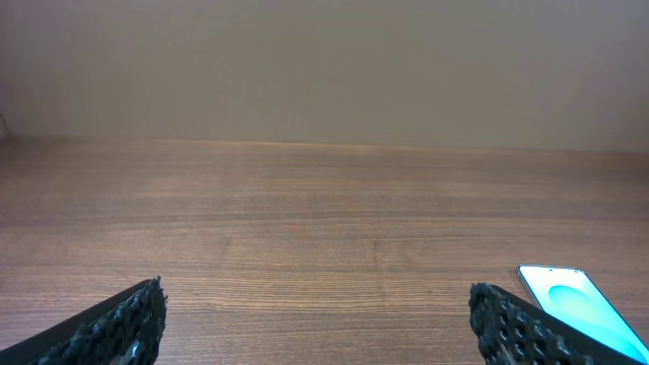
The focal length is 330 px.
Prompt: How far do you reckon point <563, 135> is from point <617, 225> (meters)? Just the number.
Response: 0.266

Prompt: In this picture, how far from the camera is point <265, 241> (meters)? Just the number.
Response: 0.378

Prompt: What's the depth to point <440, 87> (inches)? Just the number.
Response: 23.2

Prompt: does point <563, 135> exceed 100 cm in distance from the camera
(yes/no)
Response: no

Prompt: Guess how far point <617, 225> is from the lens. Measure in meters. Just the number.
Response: 0.437

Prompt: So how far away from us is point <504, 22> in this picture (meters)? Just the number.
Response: 0.536

